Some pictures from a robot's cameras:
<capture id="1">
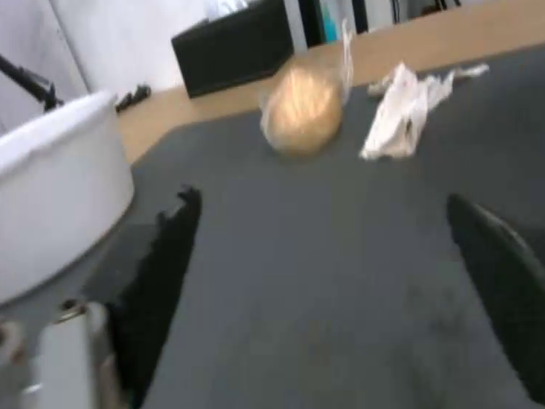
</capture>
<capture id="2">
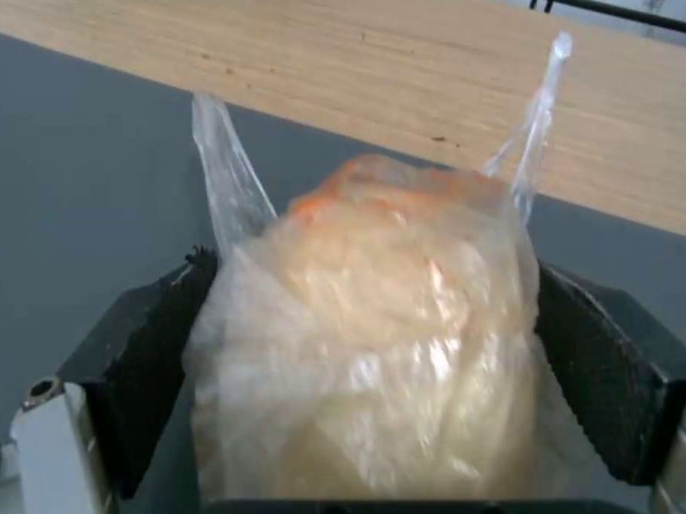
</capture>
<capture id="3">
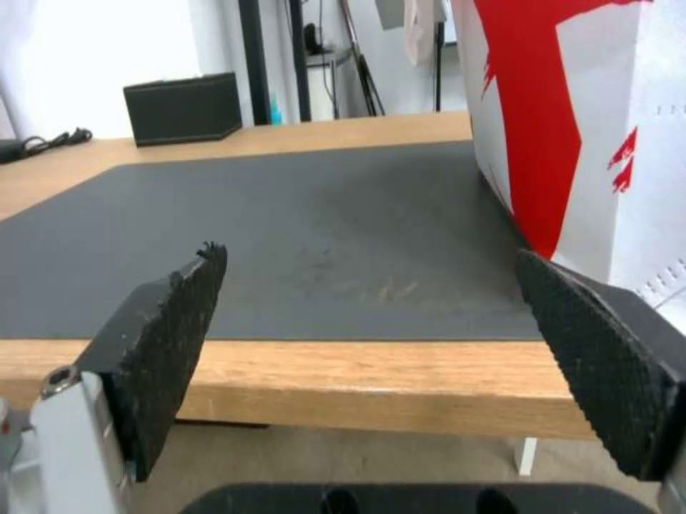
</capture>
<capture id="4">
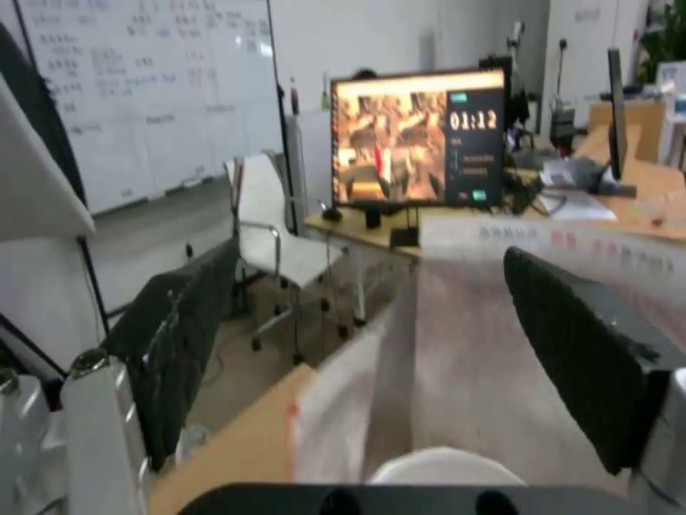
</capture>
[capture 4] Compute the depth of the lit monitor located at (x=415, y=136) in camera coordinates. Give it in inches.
51.0 inches
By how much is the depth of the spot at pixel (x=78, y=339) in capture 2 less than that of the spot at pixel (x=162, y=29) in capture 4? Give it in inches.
89.9 inches
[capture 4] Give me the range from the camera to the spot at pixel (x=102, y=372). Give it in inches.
2.7 inches
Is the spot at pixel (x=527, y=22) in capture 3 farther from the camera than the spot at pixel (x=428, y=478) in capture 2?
Yes
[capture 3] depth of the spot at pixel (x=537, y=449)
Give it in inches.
40.7 inches
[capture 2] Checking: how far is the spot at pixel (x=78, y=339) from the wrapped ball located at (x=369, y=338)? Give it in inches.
3.5 inches
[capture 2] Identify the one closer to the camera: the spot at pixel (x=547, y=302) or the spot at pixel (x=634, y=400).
The spot at pixel (x=634, y=400)
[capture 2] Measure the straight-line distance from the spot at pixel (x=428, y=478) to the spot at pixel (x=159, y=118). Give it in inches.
6.6 inches
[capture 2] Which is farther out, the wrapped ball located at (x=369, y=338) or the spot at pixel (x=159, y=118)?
The spot at pixel (x=159, y=118)
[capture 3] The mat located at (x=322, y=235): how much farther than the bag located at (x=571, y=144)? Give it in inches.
5.7 inches
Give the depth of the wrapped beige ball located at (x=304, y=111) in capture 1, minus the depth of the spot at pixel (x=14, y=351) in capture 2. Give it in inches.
10.1 inches
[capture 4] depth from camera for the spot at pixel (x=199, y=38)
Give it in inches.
102.2 inches
